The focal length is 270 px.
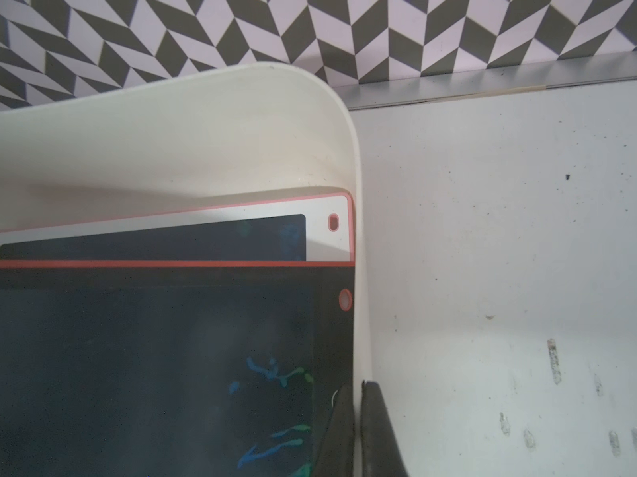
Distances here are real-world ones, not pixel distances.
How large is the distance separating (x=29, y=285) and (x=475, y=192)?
293mm

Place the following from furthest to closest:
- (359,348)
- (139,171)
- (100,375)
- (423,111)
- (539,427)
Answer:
(423,111)
(139,171)
(100,375)
(539,427)
(359,348)

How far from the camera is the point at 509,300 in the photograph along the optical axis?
0.153m

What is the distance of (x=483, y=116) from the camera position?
0.194 m

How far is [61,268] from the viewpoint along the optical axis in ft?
0.579

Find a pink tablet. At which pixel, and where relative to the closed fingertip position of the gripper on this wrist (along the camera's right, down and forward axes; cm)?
(147, 225), offset (-11.3, -6.0, 8.1)

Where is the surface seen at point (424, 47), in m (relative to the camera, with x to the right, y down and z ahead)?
(0.077, -0.128, 0.190)

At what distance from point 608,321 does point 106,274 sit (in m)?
0.295

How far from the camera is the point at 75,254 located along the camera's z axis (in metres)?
0.179

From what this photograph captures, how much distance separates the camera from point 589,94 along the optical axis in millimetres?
181

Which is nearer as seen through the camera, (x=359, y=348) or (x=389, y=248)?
(x=359, y=348)

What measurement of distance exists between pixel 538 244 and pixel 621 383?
0.079 m

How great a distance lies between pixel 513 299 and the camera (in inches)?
6.03

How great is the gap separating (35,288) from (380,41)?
27.1 cm

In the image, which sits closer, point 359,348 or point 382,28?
point 359,348

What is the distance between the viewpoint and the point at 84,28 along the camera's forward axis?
19.7cm

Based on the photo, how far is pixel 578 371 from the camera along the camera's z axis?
0.447 feet

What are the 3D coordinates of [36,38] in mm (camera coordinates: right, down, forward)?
(-197, -131, 206)
